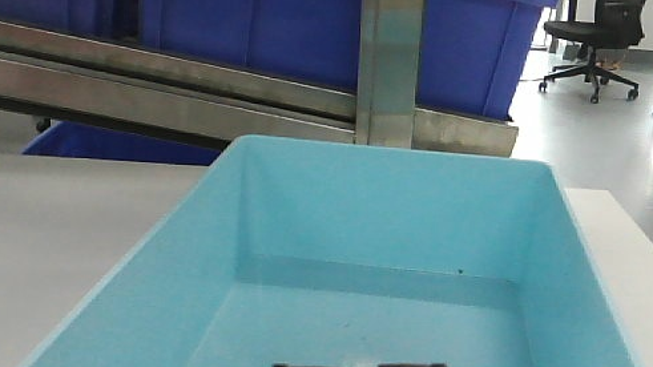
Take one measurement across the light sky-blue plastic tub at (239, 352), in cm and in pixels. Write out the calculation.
Real size: about 24.6 cm
Edge pixels: (25, 364), (620, 333)
Size in the image = sqrt((620 - 25)^2 + (364 - 333)^2) = 596 px
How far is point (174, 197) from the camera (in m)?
0.640
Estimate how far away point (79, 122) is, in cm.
73.9
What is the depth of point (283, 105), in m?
0.758
